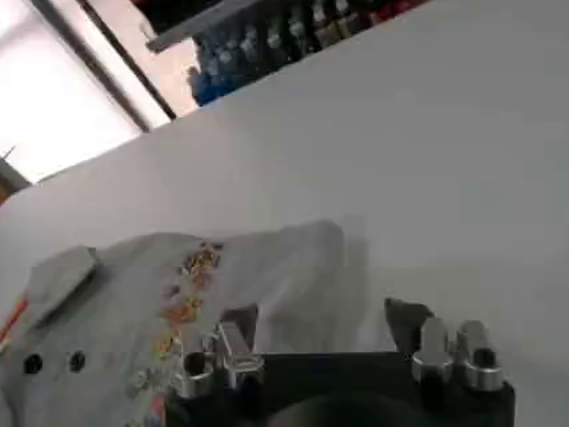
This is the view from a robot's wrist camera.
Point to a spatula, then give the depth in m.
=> I don't see any spatula in this image.
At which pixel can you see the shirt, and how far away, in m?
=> (x=148, y=323), 0.305 m
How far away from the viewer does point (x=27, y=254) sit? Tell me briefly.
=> Looks like 0.524 m.
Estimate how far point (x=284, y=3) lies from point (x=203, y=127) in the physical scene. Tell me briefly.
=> About 1.042 m apart.
